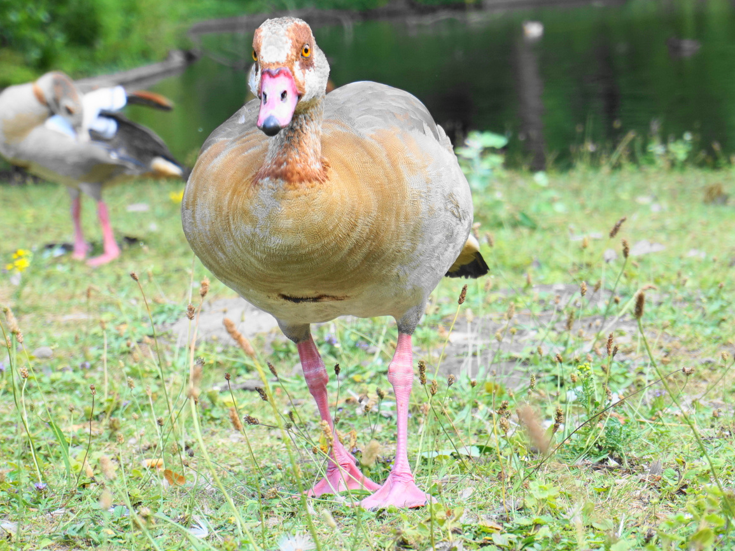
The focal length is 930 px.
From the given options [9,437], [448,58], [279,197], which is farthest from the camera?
[448,58]

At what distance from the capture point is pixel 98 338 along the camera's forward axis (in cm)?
498

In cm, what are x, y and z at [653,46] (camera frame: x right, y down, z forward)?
(736, -591, 2377)

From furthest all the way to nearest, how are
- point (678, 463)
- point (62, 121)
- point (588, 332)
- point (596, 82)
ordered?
point (596, 82) → point (62, 121) → point (588, 332) → point (678, 463)

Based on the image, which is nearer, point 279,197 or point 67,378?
point 279,197

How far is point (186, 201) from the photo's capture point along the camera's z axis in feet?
9.41

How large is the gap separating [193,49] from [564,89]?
15.7 meters

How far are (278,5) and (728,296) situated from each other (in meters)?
38.3

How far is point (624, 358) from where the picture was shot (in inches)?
165

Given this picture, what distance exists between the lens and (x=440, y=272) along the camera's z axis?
301cm

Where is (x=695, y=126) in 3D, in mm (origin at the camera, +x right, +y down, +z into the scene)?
(4901, -2218, 13788)

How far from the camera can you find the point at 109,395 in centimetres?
406

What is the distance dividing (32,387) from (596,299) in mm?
2879

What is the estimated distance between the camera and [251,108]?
3226 mm

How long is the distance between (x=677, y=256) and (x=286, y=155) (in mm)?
4064

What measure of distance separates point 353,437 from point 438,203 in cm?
100

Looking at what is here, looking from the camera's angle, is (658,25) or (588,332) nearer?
(588,332)

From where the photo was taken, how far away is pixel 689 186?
9.13m

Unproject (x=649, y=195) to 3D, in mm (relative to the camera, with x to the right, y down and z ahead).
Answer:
(2638, -754, 8659)

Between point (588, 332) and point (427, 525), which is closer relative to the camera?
point (427, 525)

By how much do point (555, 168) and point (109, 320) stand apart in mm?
7306

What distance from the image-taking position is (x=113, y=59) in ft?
80.7

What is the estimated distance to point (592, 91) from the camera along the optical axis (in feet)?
57.9
